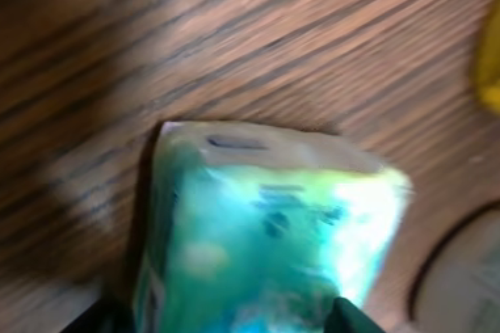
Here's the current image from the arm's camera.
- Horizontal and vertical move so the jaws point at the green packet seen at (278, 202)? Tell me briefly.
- 0.5 in to the right and 1.3 in up should do it.
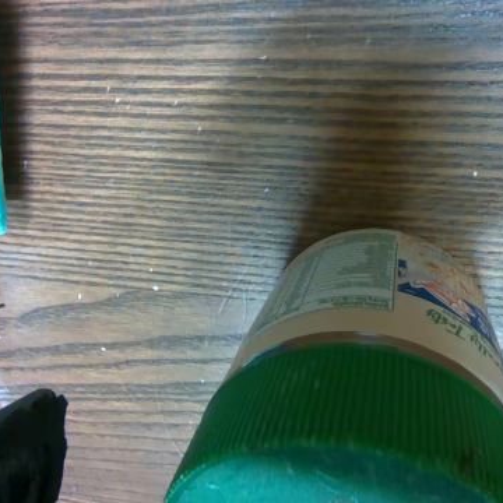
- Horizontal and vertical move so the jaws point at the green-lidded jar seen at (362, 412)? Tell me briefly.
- 0.4 in to the right and 0.8 in up should do it.
